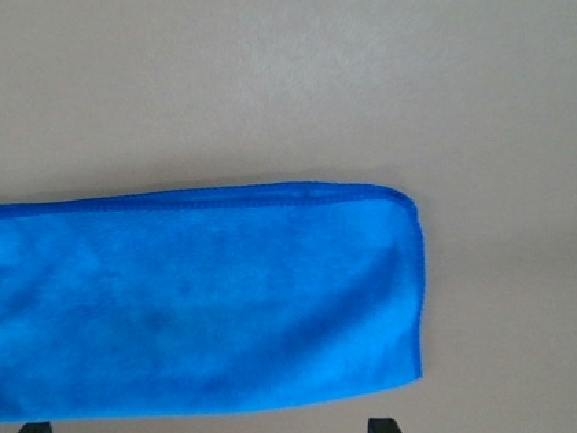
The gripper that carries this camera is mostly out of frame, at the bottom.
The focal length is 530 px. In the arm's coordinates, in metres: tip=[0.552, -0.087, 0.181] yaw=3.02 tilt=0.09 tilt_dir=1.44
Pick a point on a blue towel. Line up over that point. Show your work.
Blue towel: pixel (241, 298)
Going straight down, the gripper lands at: (226, 272)
Offset right in the picture ≈ 0.008 m
Offset up in the picture ≈ -0.018 m
Picture right, in the arm's axes = (cos(yaw), sin(yaw)) = (cos(3.02), sin(3.02)) = (-0.993, 0.121)
Picture up, in the arm's axes = (-sin(yaw), cos(yaw)) = (-0.121, -0.993)
Move = offset right × picture right + offset up × picture up = 0.008 × (-0.993, 0.121) + (-0.018) × (-0.121, -0.993) = (-0.006, 0.019) m
New position = tip + move = (0.552, -0.087) + (-0.006, 0.019) = (0.546, -0.068) m
Distance to move = √((-0.006)² + 0.019²) = 0.01992 m
Lined up before moving (within 0.02 m)? 0.01992 < 0.02, so yes
